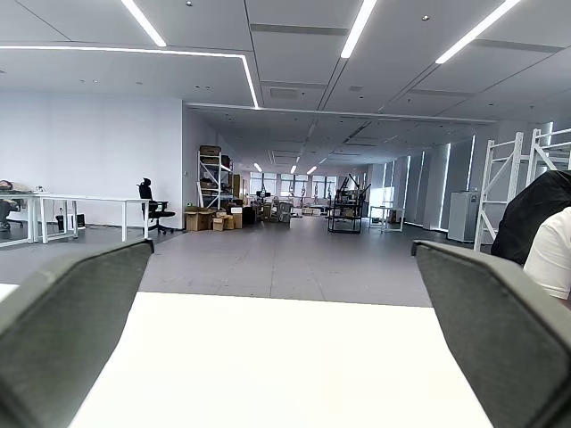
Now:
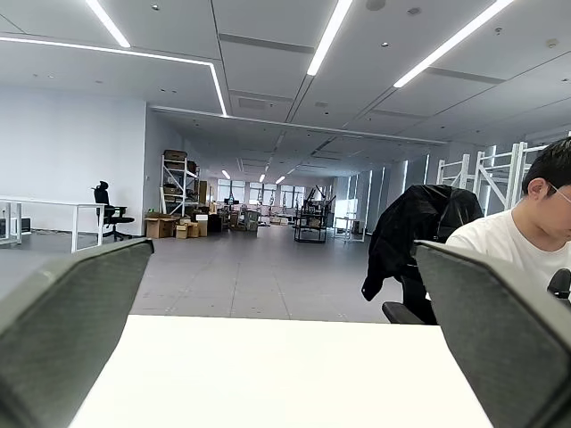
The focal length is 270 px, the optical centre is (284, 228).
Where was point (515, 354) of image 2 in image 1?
on the gripper
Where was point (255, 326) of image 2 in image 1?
[313, 308]
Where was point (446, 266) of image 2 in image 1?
on the gripper
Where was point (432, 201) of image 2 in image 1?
moved
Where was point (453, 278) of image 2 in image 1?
on the gripper
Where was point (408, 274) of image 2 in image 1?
hidden
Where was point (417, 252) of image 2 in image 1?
on the gripper
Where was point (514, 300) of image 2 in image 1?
on the gripper
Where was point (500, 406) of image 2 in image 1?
on the gripper
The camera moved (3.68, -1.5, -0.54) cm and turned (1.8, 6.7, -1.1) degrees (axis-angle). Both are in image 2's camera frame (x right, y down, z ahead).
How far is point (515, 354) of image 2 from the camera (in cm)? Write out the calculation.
Same point in image 1: it moves with the camera, so can't triangulate
Depth by eye ≈ 5.4 cm
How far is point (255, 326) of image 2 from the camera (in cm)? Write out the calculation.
Same point in image 1: (313, 308)
Lens distortion: small
With the camera's turn undone = (313, 308) rotated by (-1.8, -6.7, 1.1) degrees = (280, 317)
Disparity in x = 280 - 255 = 25 px
Pixels from centre = 280 - 284 = -4 px
Depth = (focal length × move right - pixels from centre × move ahead) / disparity = (270 × 3.68 - (-4) × (-0.54)) / 25 = (993.6 - 2.16) / 25 = 991.44 / 25 = 39.7 cm
